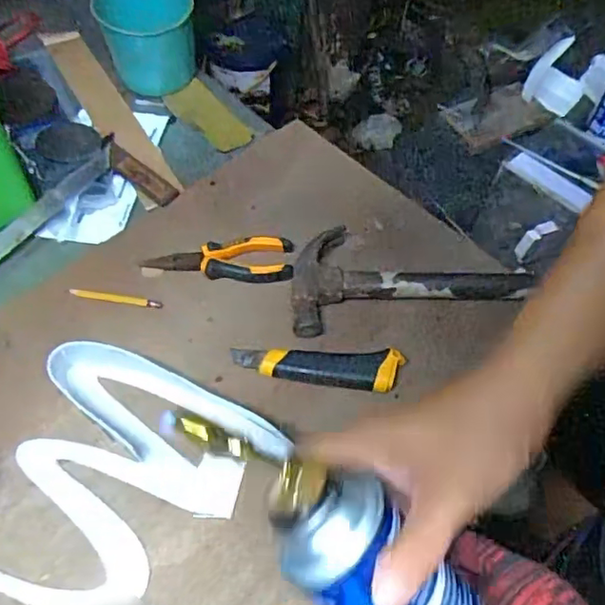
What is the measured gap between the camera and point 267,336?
0.593 m

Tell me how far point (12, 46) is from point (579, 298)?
0.846 m

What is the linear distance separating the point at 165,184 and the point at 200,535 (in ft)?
1.291

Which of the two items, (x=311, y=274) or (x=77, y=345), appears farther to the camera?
(x=311, y=274)

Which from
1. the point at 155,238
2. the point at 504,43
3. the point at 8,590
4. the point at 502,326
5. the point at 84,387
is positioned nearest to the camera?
the point at 8,590

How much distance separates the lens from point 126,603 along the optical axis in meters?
0.458

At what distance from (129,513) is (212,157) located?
0.430 meters

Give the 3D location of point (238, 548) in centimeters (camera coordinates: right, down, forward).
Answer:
(-5.2, 20.0, 47.8)

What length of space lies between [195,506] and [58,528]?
11.3 centimetres

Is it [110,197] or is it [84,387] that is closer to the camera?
[84,387]

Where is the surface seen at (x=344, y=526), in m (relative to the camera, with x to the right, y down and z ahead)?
(0.021, 0.111, 0.291)

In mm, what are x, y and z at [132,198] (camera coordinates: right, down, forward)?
(-200, -123, 690)

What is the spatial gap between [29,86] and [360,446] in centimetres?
71.2

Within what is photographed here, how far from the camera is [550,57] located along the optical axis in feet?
3.240

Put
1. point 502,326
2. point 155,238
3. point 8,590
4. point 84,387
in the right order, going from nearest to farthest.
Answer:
1. point 8,590
2. point 84,387
3. point 502,326
4. point 155,238

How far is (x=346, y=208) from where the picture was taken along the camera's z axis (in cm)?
69.4

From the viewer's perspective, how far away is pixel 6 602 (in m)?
0.459

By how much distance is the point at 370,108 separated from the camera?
1699 mm

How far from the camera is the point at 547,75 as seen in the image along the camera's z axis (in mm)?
1022

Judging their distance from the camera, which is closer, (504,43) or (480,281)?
(480,281)

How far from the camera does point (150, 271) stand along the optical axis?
622 mm

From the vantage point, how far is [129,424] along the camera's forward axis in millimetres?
529

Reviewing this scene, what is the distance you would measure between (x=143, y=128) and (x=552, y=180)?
0.505 m
